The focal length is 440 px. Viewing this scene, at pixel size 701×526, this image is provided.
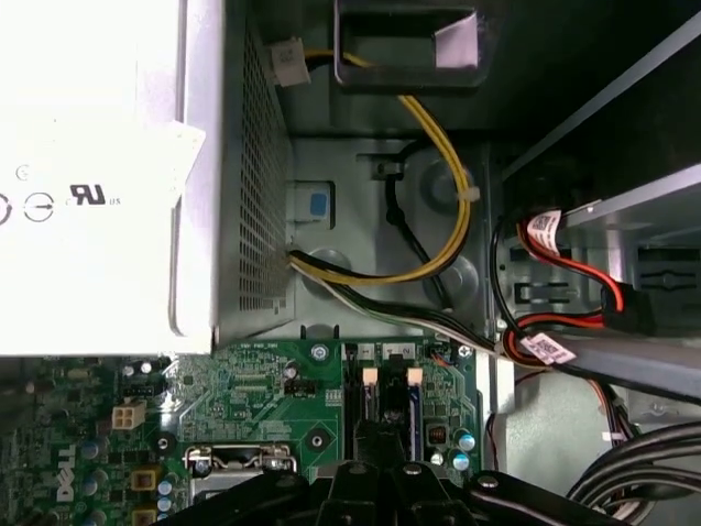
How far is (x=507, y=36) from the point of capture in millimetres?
144

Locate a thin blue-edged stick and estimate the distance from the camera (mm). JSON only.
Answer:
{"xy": [416, 409], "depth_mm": 197}

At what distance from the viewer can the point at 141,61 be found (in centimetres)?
8.2

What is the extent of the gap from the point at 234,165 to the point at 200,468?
0.171m

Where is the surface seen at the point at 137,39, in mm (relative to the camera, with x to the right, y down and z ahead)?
(-40, -42, 82)

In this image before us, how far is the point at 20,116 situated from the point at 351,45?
0.066 metres

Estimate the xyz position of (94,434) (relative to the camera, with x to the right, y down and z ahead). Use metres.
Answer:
(-0.125, 0.083, 0.209)

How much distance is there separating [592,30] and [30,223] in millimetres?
163

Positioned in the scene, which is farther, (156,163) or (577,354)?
(577,354)

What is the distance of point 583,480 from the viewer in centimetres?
17.1

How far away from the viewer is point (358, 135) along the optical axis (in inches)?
9.39

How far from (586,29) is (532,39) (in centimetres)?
1.6

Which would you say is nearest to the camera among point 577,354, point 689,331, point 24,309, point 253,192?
point 24,309

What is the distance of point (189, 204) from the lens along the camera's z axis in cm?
7.9

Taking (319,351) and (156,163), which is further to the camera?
(319,351)

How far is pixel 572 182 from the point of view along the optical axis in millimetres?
164

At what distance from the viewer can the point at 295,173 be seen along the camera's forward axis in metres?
0.236

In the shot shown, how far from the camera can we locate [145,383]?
0.212 meters
